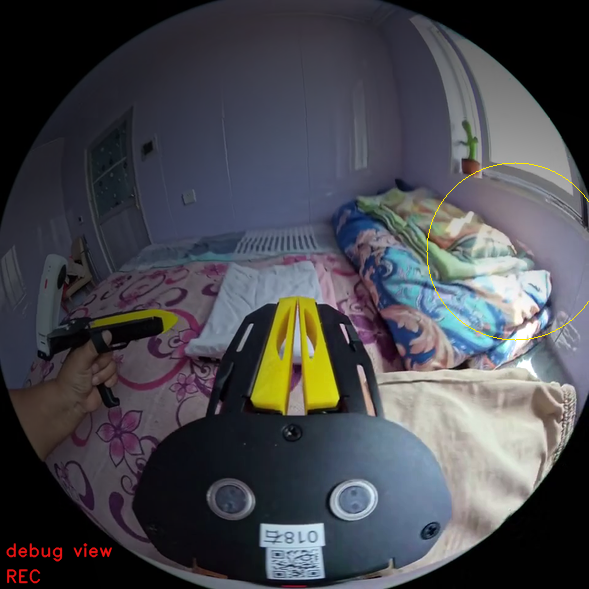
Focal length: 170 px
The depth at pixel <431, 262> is 50.2 centimetres.
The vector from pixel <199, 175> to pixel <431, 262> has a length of 157.0 centimetres.
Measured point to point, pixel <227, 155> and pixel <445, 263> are 147.7 centimetres apart.
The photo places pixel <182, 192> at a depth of 106.2 centimetres.
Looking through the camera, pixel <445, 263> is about 45.0 centimetres away.
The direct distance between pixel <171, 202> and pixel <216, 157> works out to 53.2 centimetres.
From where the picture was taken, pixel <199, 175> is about 101.6 centimetres away.
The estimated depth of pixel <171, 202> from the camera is 108.9 centimetres.
